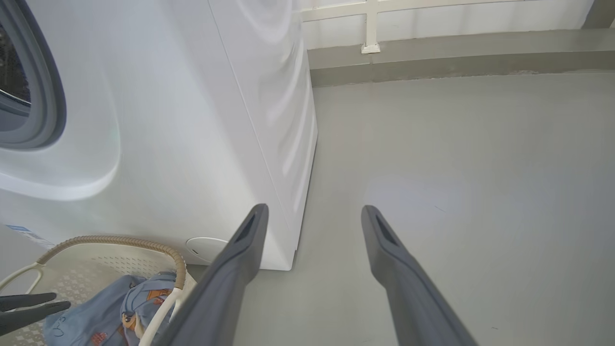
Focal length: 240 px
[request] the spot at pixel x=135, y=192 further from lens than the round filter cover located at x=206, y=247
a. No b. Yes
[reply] a
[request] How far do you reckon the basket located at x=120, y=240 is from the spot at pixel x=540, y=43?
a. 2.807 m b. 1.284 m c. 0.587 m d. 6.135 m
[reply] b
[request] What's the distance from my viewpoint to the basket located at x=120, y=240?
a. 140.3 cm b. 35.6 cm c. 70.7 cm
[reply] b
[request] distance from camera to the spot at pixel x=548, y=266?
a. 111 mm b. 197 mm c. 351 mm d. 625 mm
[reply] c
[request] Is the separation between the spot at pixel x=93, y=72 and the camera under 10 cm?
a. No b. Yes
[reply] a
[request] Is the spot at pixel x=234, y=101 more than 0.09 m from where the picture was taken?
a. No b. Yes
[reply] b
